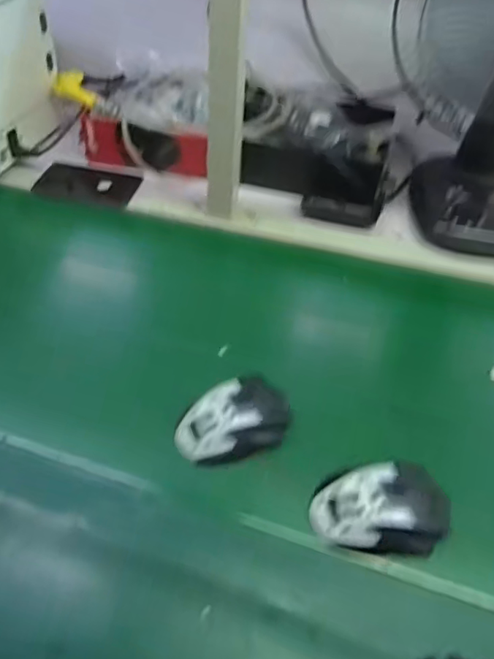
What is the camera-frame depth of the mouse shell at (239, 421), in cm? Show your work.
Edge pixels: (178, 422), (291, 422)
Actual span parallel to the image plane ≈ 11.5 cm
Span in pixels = 291 − 178 = 113 px
Focal length ≈ 560 px
Distance from the camera = focal length × actual span ÷ span in pixels = 560 × 11.5 ÷ 113 = 57.0 cm
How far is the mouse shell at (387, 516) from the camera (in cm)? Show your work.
Edge pixels: (307, 509), (451, 509)
Actual span parallel to the image plane ≈ 12.8 cm
Span in pixels = 451 − 307 = 144 px
Distance from the camera = focal length × actual span ÷ span in pixels = 560 × 12.8 ÷ 144 = 49.8 cm
